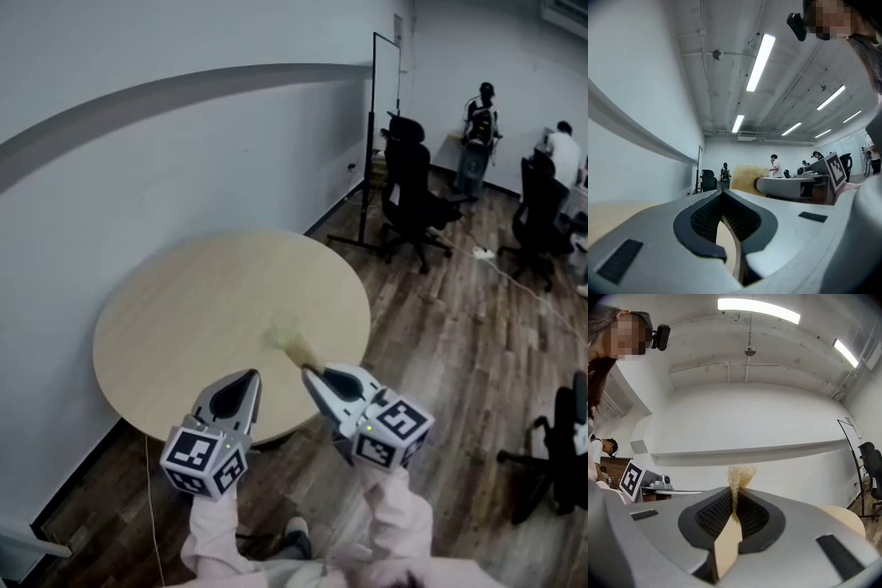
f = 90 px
[request] What's the camera depth reading for the spot at (703, 178)?
[reply] 1.69 metres
[request] Distance of the sponge at (746, 176) from the lens?
[reply] 0.15 metres
[request] What is the true 3D distance from the sponge at (746, 176) to the spot at (763, 103)?
[reply] 3.20 metres
